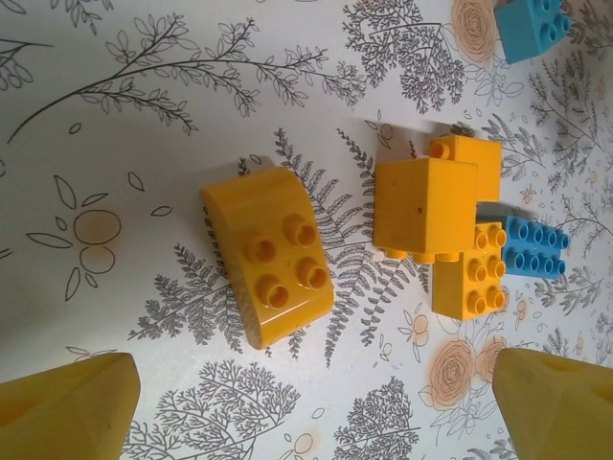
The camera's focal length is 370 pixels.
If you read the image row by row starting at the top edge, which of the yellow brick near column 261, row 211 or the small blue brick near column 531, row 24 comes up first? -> The small blue brick
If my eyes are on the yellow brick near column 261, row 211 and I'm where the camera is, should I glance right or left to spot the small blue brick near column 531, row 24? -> Right
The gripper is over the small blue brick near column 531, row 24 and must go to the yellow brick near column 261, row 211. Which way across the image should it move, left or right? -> Left
